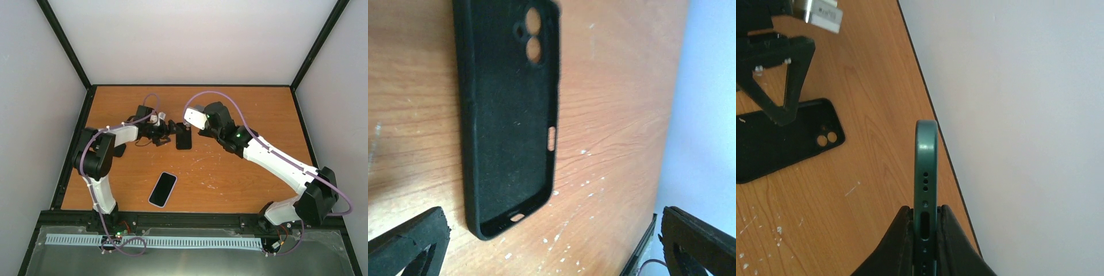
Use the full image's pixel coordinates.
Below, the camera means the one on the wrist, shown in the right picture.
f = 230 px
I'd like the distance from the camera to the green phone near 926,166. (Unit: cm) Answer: 7.7
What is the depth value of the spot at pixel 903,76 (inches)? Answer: 19.6
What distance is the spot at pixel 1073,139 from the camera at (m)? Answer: 0.424
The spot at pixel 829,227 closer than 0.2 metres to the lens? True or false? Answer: false
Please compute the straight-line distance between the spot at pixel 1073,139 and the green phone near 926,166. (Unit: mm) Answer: 452
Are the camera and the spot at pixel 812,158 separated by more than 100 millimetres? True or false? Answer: true
